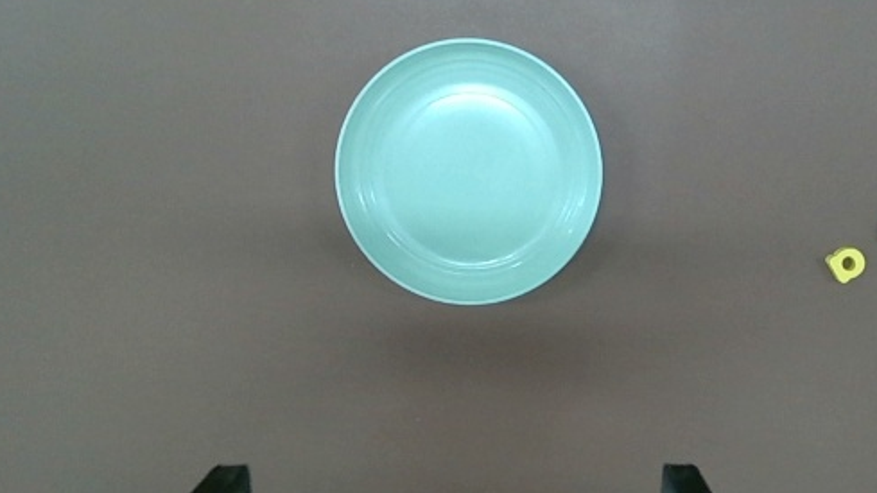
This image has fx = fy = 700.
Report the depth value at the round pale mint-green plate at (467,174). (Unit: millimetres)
about 533 mm
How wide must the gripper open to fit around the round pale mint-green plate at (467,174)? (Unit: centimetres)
about 19.6 cm
